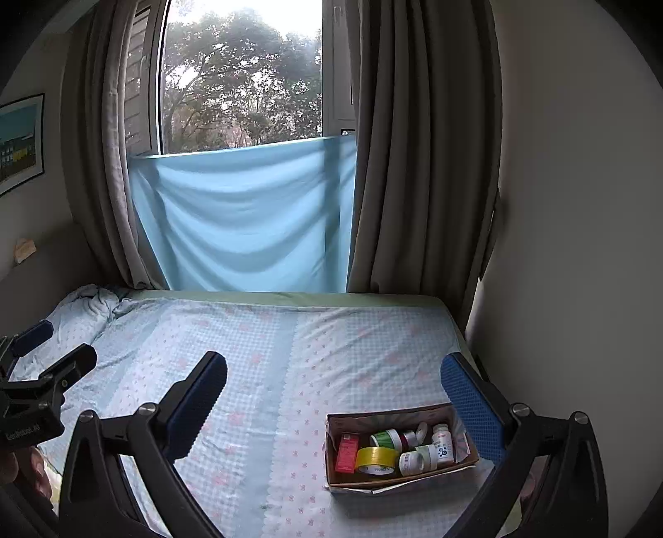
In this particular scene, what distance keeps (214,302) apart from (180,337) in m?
0.205

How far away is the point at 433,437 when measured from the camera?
0.460 meters

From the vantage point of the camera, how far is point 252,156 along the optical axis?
886 millimetres

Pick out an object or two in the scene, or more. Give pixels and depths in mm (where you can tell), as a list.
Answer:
- white wall [580,247]
- yellow tape roll [375,459]: 406 mm
- cardboard box [398,479]
- green tape roll [387,440]: 451 mm
- bed [269,372]: 695 mm
- red carton [347,455]: 445 mm

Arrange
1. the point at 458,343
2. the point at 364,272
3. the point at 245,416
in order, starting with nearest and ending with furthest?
1. the point at 245,416
2. the point at 458,343
3. the point at 364,272

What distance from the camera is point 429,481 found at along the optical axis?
381mm

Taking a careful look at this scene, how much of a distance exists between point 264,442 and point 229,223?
2.806 feet

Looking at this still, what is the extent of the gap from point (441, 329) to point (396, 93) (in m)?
0.805

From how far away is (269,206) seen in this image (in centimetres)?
98.8

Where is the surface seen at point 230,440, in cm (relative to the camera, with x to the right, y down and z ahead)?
(-24.8, 40.3, 49.8)

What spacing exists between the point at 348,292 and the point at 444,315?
0.399 metres

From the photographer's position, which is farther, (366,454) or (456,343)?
(456,343)

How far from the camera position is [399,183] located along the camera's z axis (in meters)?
0.781

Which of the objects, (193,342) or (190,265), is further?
(190,265)

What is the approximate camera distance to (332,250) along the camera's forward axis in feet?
3.558

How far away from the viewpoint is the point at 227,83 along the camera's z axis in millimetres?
798

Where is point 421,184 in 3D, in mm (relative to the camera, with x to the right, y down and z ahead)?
(305, -314, 784)

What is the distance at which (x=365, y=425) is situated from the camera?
501 millimetres
